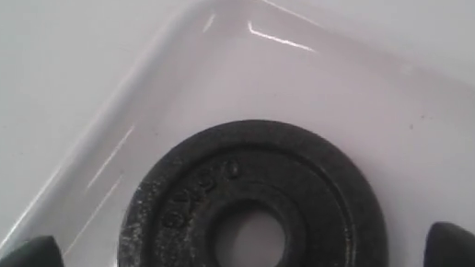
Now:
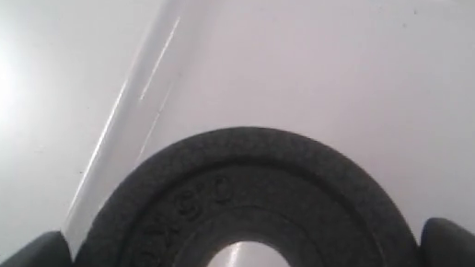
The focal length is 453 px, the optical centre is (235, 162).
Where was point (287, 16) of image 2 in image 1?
[291, 75]
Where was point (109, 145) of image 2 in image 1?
[51, 182]
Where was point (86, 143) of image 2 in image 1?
[18, 175]
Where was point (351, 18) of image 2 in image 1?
[360, 92]
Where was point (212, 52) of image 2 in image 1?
[201, 96]
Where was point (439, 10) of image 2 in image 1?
[449, 102]
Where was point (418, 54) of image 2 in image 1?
[429, 140]
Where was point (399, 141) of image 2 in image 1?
[413, 226]
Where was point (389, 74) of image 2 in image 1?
[401, 154]
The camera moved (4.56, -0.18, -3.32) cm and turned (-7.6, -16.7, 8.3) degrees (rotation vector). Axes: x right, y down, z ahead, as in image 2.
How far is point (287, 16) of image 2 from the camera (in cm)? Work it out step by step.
Match in image 1: (291, 75)
Lens distortion: small
Corrected for the turn = (291, 75) rotated by (7.6, 16.7, -8.3) degrees = (419, -18)
Disparity in x = 419 - 287 = 132 px
Pixels from centre = 419 - 235 = 184 px
Depth = (focal length * move right - pixels from centre * move ahead) / disparity = (453 * 4.56 - 184 * (-3.32)) / 132 = (2065.68 - (-610.88)) / 132 = 2676.56 / 132 = 20.3 cm
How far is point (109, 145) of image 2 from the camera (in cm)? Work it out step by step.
Match in image 1: (51, 182)
Lens distortion: small
Corrected for the turn = (51, 182) rotated by (7.6, 16.7, -8.3) degrees = (192, 138)
Disparity in x = 192 - 109 = 83 px
Pixels from centre = 192 - 235 = -43 px
Depth = (focal length * move right - pixels from centre * move ahead) / disparity = (453 * 4.56 - (-43) * (-3.32)) / 83 = (2065.68 - 142.76) / 83 = 1922.92 / 83 = 23.2 cm
